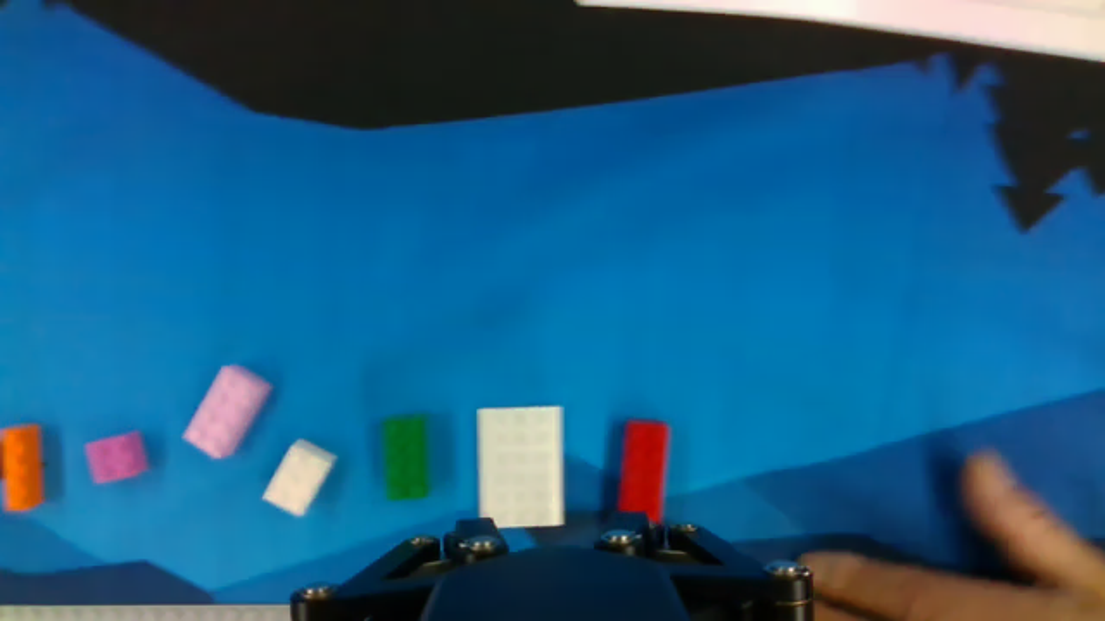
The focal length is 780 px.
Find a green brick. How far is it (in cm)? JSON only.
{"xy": [404, 430], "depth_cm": 30.4}
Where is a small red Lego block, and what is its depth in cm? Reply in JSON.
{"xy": [646, 433], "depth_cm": 30.7}
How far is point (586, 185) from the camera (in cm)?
30.6
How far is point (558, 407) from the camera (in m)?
0.310
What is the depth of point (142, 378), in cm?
31.1
